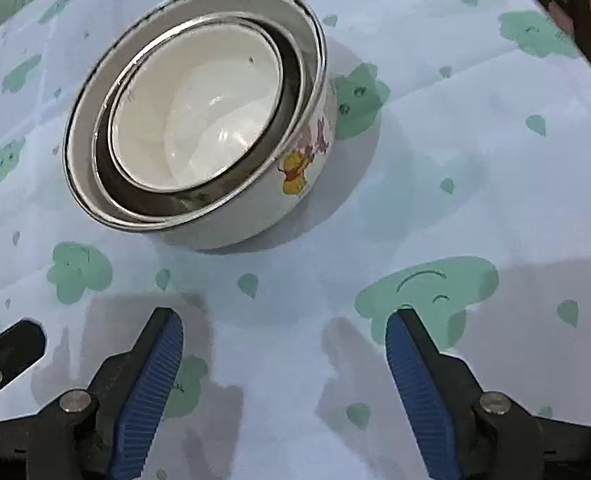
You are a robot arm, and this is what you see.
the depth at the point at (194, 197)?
18.8 centimeters.
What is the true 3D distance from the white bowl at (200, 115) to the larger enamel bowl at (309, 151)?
9.6 centimeters.
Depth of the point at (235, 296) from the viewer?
23.0 centimeters.
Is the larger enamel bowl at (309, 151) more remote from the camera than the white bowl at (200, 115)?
No.
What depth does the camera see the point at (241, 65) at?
23.8 centimeters.
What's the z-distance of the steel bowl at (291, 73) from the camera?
19.3 centimeters.
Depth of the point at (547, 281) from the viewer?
18.2 centimeters.
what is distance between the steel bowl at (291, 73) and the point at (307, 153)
3.9 centimeters.
